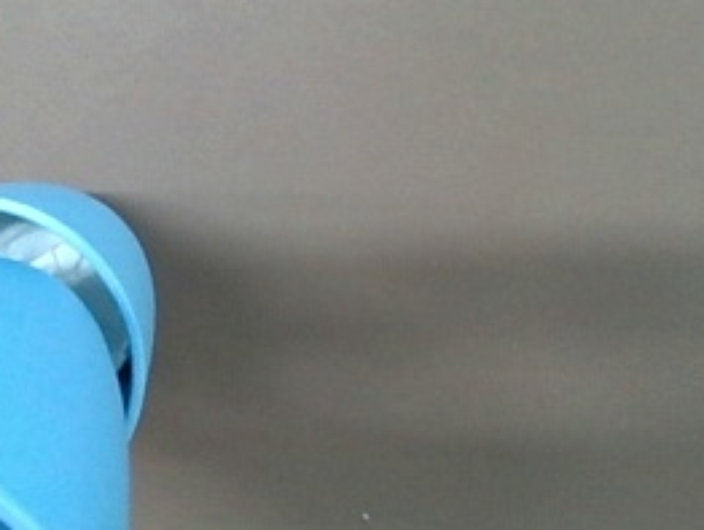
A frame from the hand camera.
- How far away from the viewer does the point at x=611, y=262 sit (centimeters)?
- ~34.0 cm
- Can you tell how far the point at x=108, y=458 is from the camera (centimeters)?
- ~17.0 cm
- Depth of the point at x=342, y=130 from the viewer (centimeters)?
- ~32.5 cm
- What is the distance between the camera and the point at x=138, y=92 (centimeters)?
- ~31.8 cm
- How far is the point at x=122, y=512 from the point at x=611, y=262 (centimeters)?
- ~21.2 cm
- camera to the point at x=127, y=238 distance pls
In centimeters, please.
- ~30.6 cm
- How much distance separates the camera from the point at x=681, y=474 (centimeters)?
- ~35.6 cm
